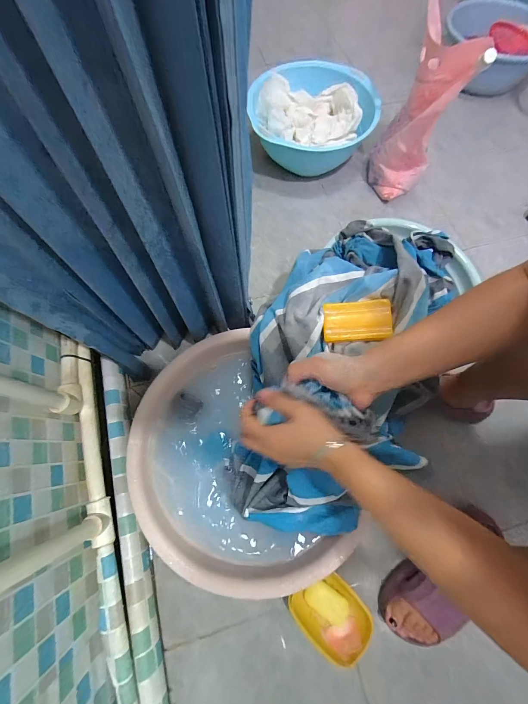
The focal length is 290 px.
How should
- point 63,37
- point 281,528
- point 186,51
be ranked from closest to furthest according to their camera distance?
point 63,37
point 186,51
point 281,528

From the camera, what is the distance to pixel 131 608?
0.404 m

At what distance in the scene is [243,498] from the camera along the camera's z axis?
1.482 ft

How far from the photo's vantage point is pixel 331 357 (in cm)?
33.9

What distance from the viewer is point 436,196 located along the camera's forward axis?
842 millimetres

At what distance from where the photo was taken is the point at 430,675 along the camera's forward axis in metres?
0.460

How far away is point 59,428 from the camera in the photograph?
419mm

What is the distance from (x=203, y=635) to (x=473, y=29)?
180.0 centimetres

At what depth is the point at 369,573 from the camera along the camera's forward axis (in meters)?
0.527

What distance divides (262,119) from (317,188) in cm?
23.1

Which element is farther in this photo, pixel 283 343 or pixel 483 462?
pixel 483 462

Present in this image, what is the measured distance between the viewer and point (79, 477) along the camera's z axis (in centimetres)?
42.9

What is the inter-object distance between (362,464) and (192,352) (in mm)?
335

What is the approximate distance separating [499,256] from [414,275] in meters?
0.532

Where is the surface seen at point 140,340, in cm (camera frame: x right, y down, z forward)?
(-25.5, -2.4, 58.9)

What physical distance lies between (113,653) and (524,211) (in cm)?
128.4

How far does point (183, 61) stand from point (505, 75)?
121.7 centimetres

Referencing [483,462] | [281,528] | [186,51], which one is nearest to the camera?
[186,51]

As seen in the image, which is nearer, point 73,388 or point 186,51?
point 186,51

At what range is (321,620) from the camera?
0.468 metres

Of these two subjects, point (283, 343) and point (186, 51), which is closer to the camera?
point (186, 51)

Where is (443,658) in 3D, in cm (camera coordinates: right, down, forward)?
(29.5, 50.3, 47.0)

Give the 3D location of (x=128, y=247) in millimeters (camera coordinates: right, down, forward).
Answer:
(-172, -133, 365)
